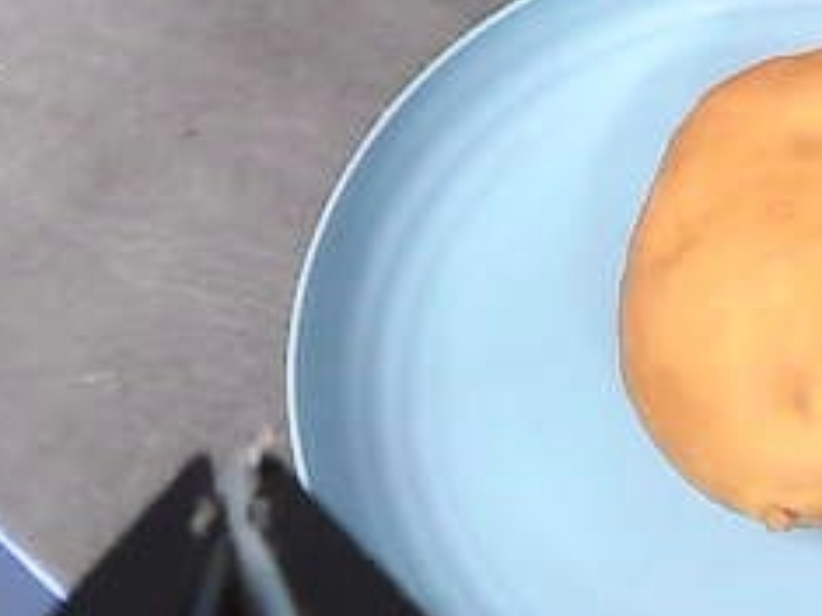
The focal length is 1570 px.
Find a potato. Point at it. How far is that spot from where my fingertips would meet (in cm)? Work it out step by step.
Where the fingertips would meet: pixel (233, 495), depth ≈ 13.4 cm
Potato: pixel (792, 299), depth ≈ 27.7 cm
Forward = object depth − fingertip depth = 27.7 − 13.4 = 14.3 cm
Right of the fingertips ≈ 9.8 cm
Down from the fingertips ≈ -0.7 cm
Total distance = √(forward² + right² + down²) = √(14.3² + 9.8² + (-0.7)²) = 17.3 cm
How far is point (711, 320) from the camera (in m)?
0.284
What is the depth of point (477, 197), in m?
0.368
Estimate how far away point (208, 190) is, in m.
0.407
